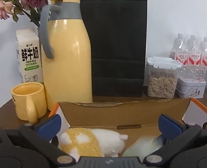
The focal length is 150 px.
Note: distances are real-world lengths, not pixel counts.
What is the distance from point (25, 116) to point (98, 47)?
307 millimetres

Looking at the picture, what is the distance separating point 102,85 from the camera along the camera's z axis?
1.701ft

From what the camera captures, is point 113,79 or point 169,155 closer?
point 169,155

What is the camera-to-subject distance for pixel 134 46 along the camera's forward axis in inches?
18.30

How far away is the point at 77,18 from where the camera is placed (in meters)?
0.357

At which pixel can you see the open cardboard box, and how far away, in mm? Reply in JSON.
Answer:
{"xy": [123, 111], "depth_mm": 336}

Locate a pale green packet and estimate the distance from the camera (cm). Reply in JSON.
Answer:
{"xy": [142, 147], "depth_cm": 28.4}

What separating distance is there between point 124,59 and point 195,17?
37.1cm

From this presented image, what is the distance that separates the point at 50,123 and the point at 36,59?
40.3 centimetres

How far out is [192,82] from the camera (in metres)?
0.471

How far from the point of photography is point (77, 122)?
33.9cm

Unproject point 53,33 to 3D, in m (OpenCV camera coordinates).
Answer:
(-0.121, -0.120, 0.336)

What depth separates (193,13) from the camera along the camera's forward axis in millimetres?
502

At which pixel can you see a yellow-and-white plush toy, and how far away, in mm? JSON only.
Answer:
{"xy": [90, 142], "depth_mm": 216}

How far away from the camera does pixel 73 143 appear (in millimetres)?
209

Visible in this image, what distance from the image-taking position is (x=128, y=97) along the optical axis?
1.701ft

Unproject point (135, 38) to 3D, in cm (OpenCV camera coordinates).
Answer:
(9.9, -14.2, 45.5)

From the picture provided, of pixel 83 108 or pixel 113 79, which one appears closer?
pixel 83 108

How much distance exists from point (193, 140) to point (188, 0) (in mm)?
627
